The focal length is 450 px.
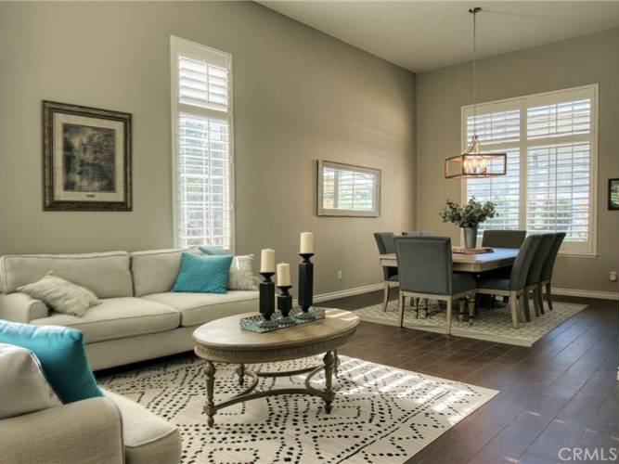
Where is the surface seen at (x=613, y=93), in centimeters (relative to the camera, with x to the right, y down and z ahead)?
(423, -193, 598)

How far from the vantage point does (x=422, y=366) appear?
11.4ft

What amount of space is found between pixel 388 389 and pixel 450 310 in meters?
1.62

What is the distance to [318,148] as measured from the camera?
6.14 meters

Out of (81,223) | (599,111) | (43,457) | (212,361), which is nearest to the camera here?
(43,457)

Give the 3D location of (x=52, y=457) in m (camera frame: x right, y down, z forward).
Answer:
(-0.64, 0.57, 1.16)

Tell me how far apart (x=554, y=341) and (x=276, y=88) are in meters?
4.15

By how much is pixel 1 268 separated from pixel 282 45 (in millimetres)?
3933

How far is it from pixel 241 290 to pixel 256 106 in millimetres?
2332

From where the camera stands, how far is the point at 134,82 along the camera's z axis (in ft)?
14.0

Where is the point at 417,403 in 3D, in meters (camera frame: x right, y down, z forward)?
(0.67, 1.07, 2.75)

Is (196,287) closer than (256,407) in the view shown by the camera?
No

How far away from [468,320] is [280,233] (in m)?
2.45

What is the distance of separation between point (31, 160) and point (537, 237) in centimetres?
463

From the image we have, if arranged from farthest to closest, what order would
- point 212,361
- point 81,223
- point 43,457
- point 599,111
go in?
point 599,111 > point 81,223 > point 212,361 > point 43,457

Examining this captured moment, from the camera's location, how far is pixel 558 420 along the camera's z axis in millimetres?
2445

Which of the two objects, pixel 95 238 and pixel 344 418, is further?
pixel 95 238

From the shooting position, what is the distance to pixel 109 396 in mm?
1711

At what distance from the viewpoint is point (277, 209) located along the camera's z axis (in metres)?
5.57

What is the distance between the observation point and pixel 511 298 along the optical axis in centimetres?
449

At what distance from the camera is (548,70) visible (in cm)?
656

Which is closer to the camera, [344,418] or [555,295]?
[344,418]

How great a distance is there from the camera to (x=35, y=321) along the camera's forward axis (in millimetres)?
2964
